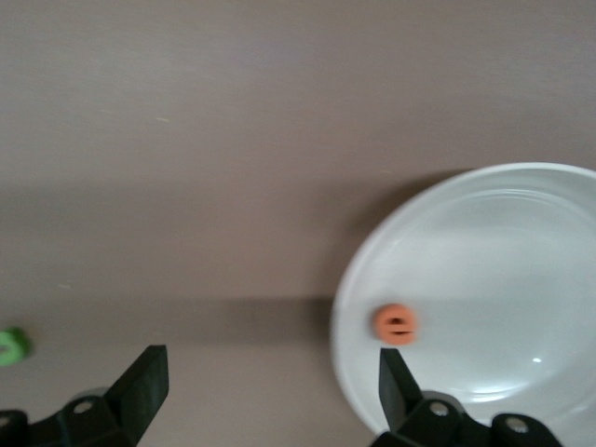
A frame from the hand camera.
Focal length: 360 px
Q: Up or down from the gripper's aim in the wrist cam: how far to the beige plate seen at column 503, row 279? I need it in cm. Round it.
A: up by 2
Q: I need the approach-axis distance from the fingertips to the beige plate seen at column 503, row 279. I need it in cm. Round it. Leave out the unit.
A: 6
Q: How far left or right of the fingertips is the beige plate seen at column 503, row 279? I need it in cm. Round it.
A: right by 14
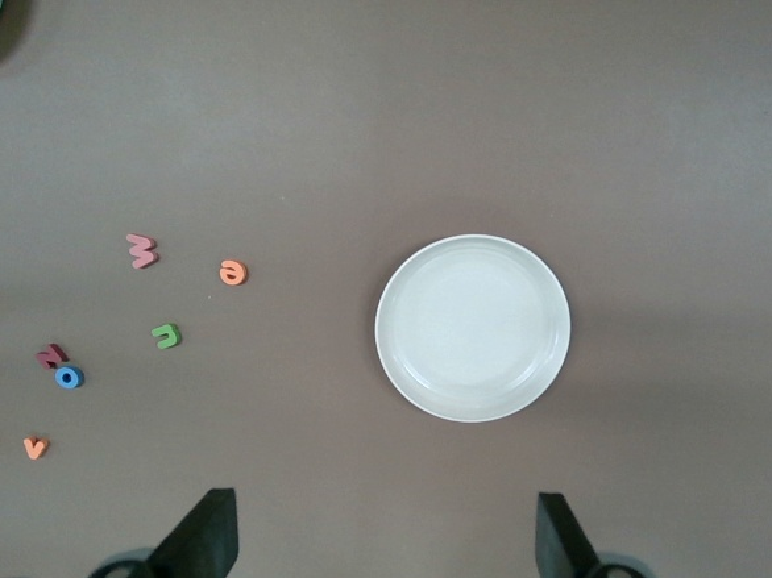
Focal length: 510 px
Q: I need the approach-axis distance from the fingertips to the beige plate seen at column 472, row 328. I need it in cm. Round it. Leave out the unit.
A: 38
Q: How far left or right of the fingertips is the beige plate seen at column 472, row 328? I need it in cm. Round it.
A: right by 6
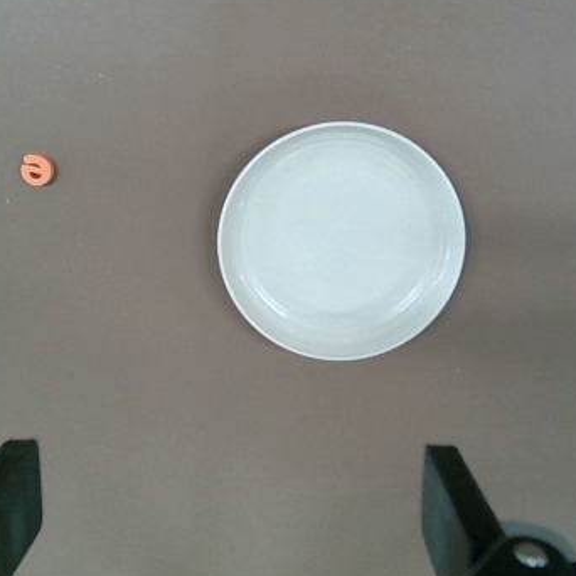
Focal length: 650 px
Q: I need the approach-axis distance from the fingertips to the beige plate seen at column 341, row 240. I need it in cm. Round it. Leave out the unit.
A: 38
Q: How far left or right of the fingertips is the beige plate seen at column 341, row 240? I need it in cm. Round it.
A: right by 6
